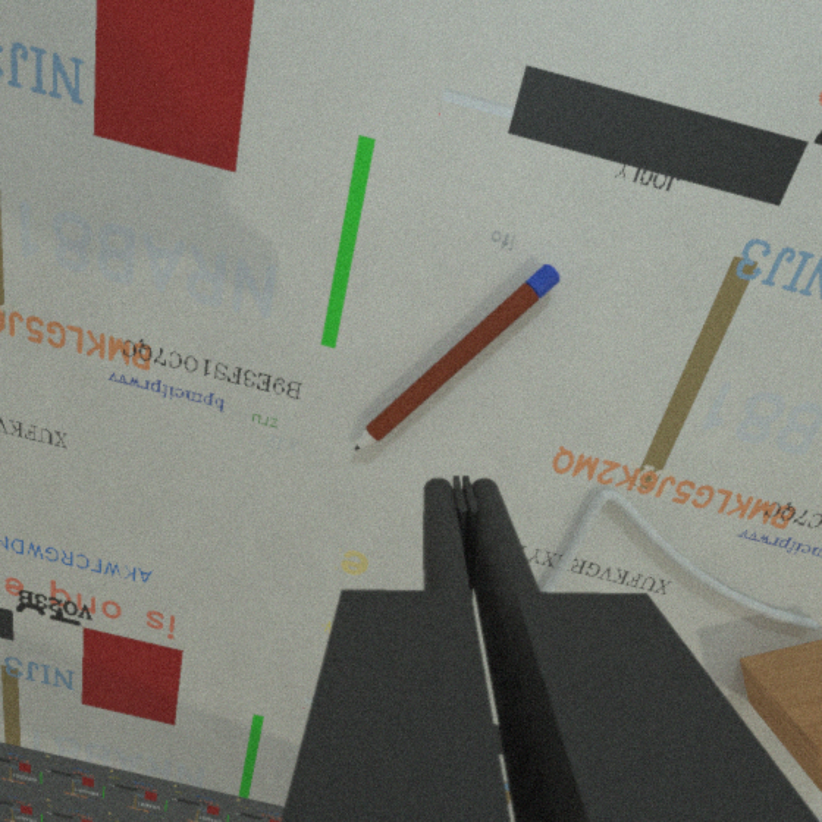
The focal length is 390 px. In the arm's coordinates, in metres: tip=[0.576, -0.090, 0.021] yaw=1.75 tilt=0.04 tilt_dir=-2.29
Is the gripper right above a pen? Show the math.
Pen: at (461, 354)
Where the gripper would land: (443, 402)
Error right in the picture ≈ 0.008 m
Error up in the picture ≈ 0.026 m
Picture right, in the arm's axes = (cos(yaw), sin(yaw)) = (cos(1.75), sin(1.75)) = (-0.178, 0.984)
Picture up, in the arm's axes = (-sin(yaw), cos(yaw)) = (-0.984, -0.178)
Move = error right * picture right + error up * picture up = 0.008 * (-0.178, 0.984) + 0.026 * (-0.984, -0.178) = (-0.027, 0.003) m
New position = tip + move = (0.576, -0.090) + (-0.027, 0.003) = (0.549, -0.087) m
Distance to move = sqrt((-0.027)^2 + 0.003^2) = 0.027 m
Lined up (within 0.02 m)? 0.027 >= 0.02, so no
